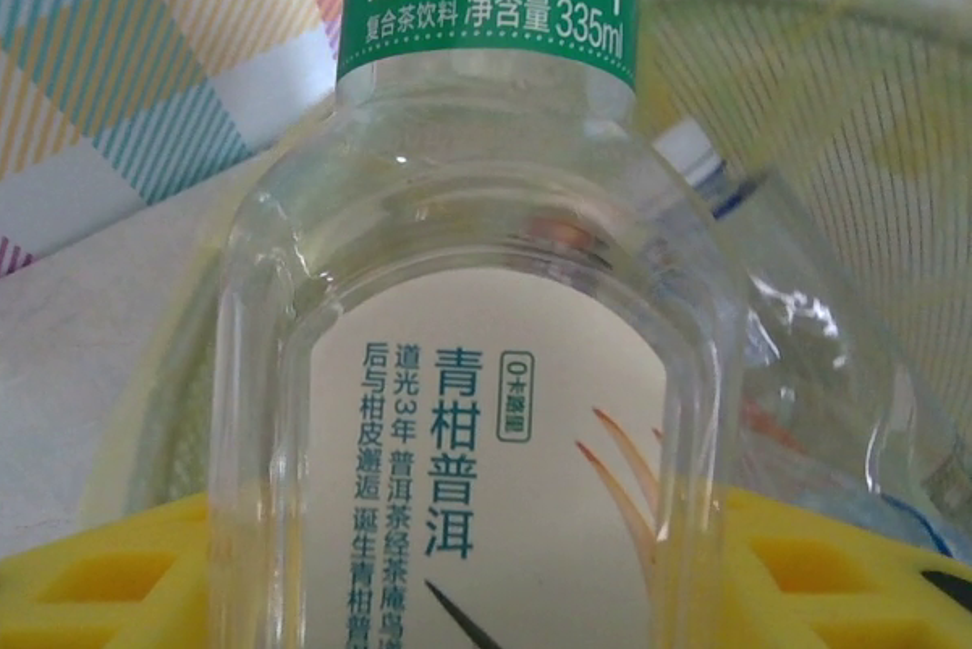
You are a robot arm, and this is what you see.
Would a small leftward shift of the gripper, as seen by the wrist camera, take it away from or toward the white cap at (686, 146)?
away from
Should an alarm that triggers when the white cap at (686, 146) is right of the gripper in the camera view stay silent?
no
